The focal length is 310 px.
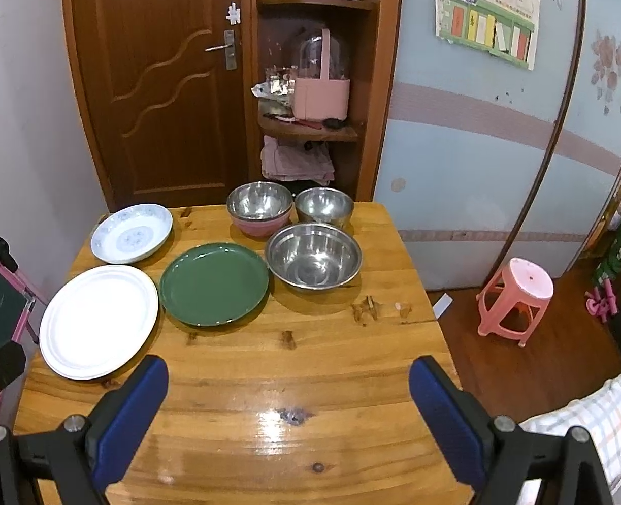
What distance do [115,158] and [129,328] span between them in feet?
4.481

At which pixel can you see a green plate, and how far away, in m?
[215,284], 0.472 m

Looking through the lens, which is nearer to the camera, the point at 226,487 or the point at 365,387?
the point at 226,487

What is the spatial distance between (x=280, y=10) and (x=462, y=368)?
5.408ft

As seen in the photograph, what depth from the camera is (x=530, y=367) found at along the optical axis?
108.4cm

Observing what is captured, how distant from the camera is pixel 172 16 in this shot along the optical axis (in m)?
0.947

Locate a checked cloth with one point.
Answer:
(618, 428)

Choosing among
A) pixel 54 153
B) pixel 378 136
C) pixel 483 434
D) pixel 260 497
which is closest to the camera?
pixel 483 434

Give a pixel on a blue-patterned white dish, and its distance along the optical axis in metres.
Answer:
[131,232], 0.557 metres

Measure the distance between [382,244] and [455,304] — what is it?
0.973m

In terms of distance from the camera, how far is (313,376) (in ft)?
1.233

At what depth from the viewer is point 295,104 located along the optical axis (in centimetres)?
91.1

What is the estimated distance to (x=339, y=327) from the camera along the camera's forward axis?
1.426ft

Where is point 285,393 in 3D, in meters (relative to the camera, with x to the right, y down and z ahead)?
(-0.029, 0.173, 0.355)

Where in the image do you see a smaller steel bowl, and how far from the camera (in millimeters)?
[324, 206], 592 millimeters

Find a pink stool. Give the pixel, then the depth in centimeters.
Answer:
[516,301], 104.8 centimeters

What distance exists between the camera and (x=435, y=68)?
0.706 meters

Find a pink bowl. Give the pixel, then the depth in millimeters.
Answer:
(260, 207), 579 millimeters

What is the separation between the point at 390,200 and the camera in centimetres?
100.8

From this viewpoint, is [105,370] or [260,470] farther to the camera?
[105,370]

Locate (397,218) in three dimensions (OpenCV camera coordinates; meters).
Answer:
(0.307, -0.121, 1.067)

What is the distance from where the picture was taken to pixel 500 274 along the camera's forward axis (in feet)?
3.928

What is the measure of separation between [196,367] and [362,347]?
226mm
